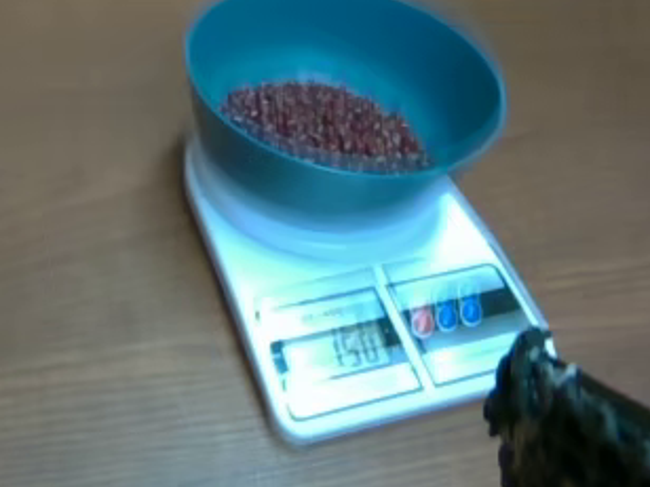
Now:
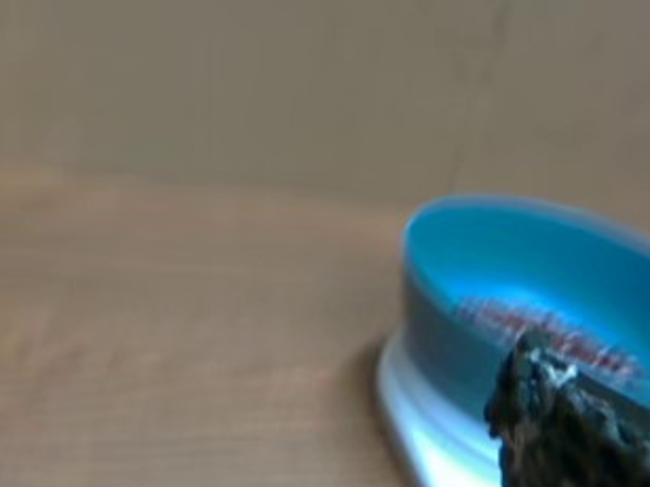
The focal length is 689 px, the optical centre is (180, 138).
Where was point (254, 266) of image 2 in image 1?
[69, 73]
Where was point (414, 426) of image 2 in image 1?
[216, 226]
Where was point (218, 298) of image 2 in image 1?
[32, 116]
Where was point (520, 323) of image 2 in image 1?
[311, 109]
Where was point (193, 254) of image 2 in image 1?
[5, 70]
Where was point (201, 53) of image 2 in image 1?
out of view
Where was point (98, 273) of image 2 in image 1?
out of view
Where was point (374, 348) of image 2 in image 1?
[186, 143]
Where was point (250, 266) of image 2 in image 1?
[65, 74]
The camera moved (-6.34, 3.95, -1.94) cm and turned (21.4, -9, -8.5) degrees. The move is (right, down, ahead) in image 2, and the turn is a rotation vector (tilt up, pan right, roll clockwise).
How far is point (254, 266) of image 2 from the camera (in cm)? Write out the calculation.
In image 1: (69, 73)
Lens distortion: small
Without the rotation = (69, 73) rotated by (-21.4, 9, 8.5) degrees = (169, 326)
Parallax in x = 169 - 254 = -85 px
Pixels from centre = 169 - 180 = -11 px
Depth = (focal length · move right - pixels from centre · move ahead) / parallax = (689 · (-6.34) - (-11) · (-1.94)) / (-85) = (-4368.26 - 21.34) / (-85) = -4389.6 / (-85) = 51.6 cm
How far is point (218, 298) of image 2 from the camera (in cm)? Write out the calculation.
In image 1: (32, 116)
Lens distortion: small
Without the rotation = (32, 116) rotated by (-21.4, 9, 8.5) degrees = (124, 365)
Parallax in x = 124 - 218 = -94 px
Pixels from centre = 124 - 180 = -56 px
Depth = (focal length · move right - pixels from centre · move ahead) / parallax = (689 · (-6.34) - (-56) · (-1.94)) / (-94) = (-4368.26 - 108.64) / (-94) = -4476.9 / (-94) = 47.6 cm
